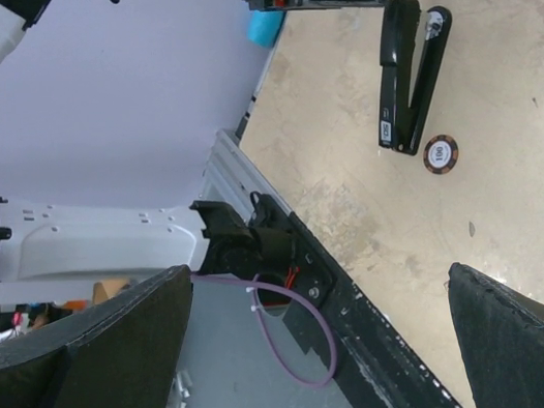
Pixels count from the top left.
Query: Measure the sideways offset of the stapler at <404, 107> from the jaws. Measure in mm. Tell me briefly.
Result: Looks like 88 mm to the right.
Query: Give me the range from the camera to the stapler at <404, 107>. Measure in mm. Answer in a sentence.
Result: I'd estimate 453 mm.
